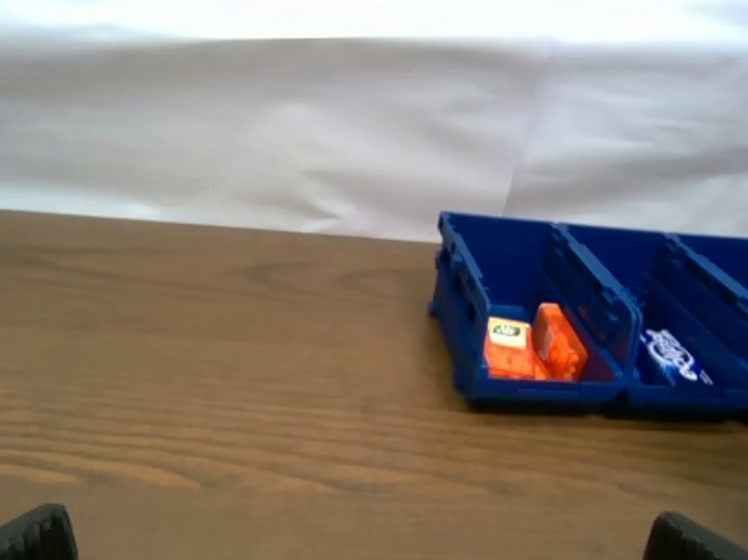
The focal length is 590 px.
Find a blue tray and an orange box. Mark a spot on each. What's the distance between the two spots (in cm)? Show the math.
Blue tray: pixel (605, 279), depth ~ 39.8 cm
Orange box: pixel (561, 348), depth ~ 39.2 cm
Offset in the image plane ~ 5.6 cm
Depth offset = 39.8 - 39.2 = 0.6 cm
Straight-line distance = sqrt(offset in the image plane**2 + depth offset**2) = sqrt(5.6**2 + 0.6**2) = 5.6 cm
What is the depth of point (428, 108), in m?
0.540
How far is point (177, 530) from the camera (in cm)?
28.9
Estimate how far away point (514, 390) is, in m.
0.374
